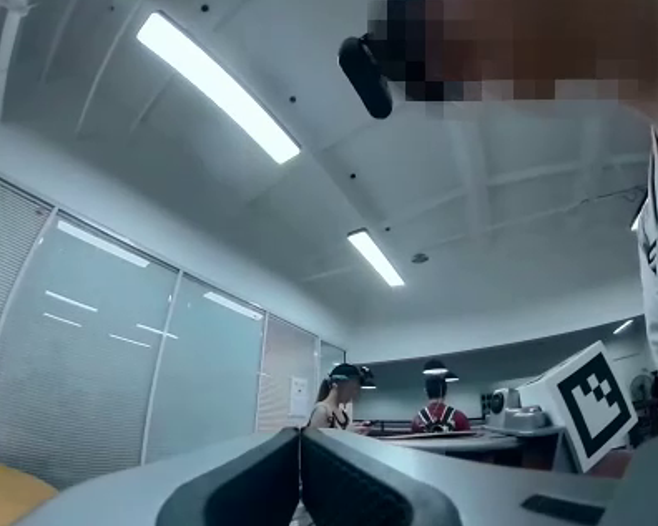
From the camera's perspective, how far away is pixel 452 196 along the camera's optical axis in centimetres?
314.3

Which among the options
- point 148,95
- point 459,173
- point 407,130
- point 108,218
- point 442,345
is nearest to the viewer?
point 108,218

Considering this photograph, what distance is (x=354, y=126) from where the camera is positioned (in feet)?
8.155

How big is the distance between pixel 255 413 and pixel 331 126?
2991mm

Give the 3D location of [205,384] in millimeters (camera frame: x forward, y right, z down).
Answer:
(1793, -1044, 1007)

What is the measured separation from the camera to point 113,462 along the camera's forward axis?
3.139 feet

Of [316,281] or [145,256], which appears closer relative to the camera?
[145,256]

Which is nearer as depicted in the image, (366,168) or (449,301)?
(366,168)

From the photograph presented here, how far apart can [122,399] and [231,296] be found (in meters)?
1.377

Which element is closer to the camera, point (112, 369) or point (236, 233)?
point (112, 369)

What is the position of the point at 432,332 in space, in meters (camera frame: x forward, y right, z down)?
(3.833, 1.694, 1.076)

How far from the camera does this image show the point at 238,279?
2548 millimetres

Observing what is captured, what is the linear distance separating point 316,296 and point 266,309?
3.901ft

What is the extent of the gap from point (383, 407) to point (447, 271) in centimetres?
289.7

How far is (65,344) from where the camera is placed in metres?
1.011

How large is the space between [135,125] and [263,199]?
5.237 ft

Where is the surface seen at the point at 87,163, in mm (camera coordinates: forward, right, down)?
(1437, -1829, -882)

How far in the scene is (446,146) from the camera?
264.3 centimetres

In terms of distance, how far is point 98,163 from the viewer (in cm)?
152.4

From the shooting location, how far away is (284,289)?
3212 mm

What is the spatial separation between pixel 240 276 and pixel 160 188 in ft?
3.885

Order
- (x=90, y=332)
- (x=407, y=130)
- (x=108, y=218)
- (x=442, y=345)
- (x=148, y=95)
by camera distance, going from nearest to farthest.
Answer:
(x=90, y=332)
(x=108, y=218)
(x=148, y=95)
(x=407, y=130)
(x=442, y=345)

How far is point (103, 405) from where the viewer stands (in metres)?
1.075
